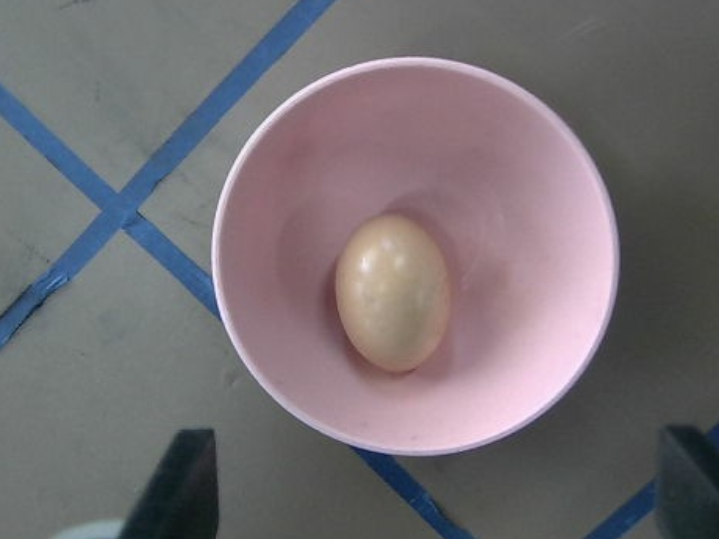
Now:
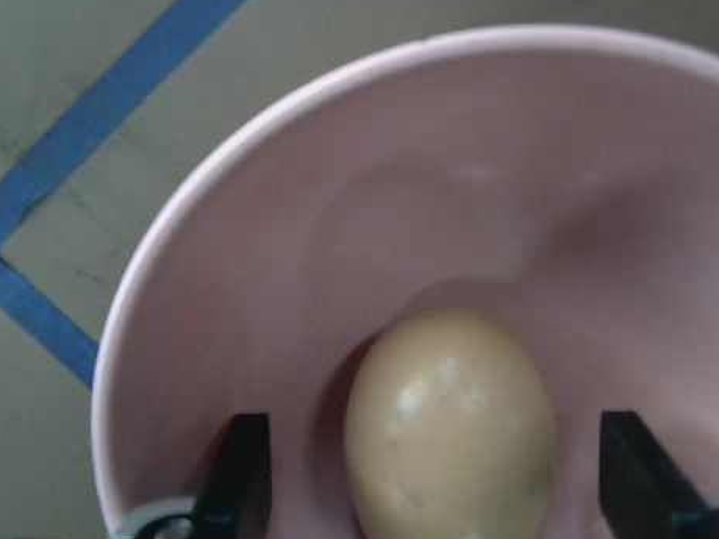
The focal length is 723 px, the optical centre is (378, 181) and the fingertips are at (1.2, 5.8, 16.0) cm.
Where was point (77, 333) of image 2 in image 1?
[181, 256]
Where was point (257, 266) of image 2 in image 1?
[283, 195]
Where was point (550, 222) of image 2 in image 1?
[441, 170]
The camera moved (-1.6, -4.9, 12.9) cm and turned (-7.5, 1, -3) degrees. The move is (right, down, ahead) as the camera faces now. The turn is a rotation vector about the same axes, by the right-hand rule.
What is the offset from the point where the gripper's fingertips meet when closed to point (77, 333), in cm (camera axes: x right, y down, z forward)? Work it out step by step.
Same point in image 1: (181, 256)
Lens distortion: small
With the camera's turn undone = (181, 256) rotated by (7.5, -1, 3) degrees = (167, 151)
Shift in y = 151 − 333 = -182 px
Pixels from centre = 151 − 181 = -30 px
Depth = (focal length × move down − pixels from centre × move ahead) ÷ shift = (723 × (-4.9) − (-30) × 12.9) ÷ (-182) = (-3542.7 − (-387)) ÷ (-182) = -3155.7 ÷ (-182) = 17.3 cm
Right of the camera = (x − centre x) × depth ÷ focal length = (77 − 378) × 17.3 ÷ 723 = -7.2 cm
Down from the camera = (y − centre y) × depth ÷ focal length = (333 − 181) × 17.3 ÷ 723 = 3.6 cm
From the fingertips = (right, down, depth) − fingertips = (-7.2, 3.6, 17.3) − (1.2, 5.8, 16.0) = (-8.4, -2.2, 1.3) cm
Is that point where the fingertips would close? no
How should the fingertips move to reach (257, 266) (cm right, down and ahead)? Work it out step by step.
Same point in image 1: (283, 195)
Lens distortion: small
With the camera's turn undone = (283, 195) rotated by (7.5, -1, 3) degrees = (271, 95)
Shift in y = 95 − 266 = -171 px
Pixels from centre = 95 − 181 = -86 px
Depth = (focal length × move down − pixels from centre × move ahead) ÷ shift = (723 × (-4.9) − (-86) × 12.9) ÷ (-171) = (-3542.7 − (-1109.4)) ÷ (-171) = -2433.3 ÷ (-171) = 14.2 cm
Right of the camera = (x − centre x) × depth ÷ focal length = (257 − 378) × 14.2 ÷ 723 = -2.4 cm
Down from the camera = (y − centre y) × depth ÷ focal length = (266 − 181) × 14.2 ÷ 723 = 1.7 cm
From the fingertips = (right, down, depth) − fingertips = (-2.4, 1.7, 14.2) − (1.2, 5.8, 16.0) = (-3.6, -4.1, -1.8) cm
Is that point where the fingertips would close? no
